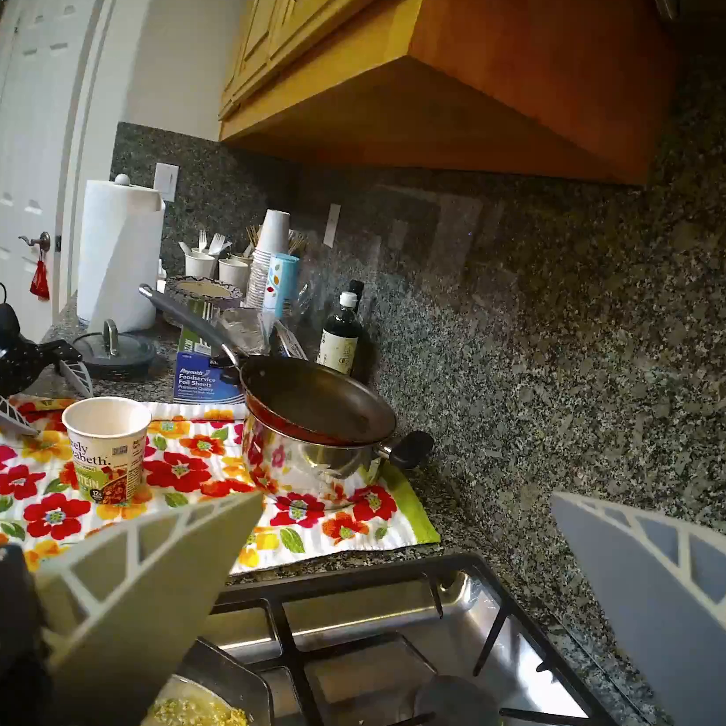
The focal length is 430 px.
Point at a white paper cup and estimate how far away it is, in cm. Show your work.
Position in the image: (112, 452)
Edges: (71, 450), (143, 450)
Apparent span = 143 - 71 = 72 px
Physical span ≈ 7.3 cm
Depth = focal length · physical span / apparent span = 430 · 7.3 / 72 = 43.6 cm
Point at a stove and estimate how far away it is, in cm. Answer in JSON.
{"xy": [429, 706], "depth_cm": 31.0}
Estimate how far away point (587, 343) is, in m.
0.450
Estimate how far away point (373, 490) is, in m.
0.590
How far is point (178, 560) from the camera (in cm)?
7.6
